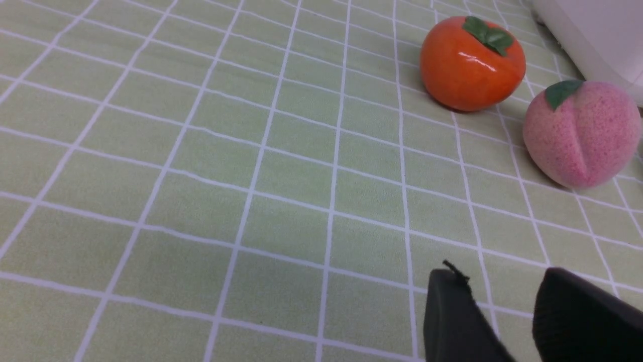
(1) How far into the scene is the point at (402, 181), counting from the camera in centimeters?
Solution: 28.3 cm.
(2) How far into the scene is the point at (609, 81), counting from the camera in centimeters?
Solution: 42.8 cm.
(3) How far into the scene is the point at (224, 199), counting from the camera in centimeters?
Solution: 22.7 cm.
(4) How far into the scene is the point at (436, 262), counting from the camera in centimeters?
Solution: 24.6 cm.
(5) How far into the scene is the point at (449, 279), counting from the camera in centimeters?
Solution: 10.7 cm.
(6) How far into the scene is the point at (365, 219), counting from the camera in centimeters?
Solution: 25.0 cm.
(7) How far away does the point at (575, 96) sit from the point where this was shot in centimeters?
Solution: 30.6 cm.
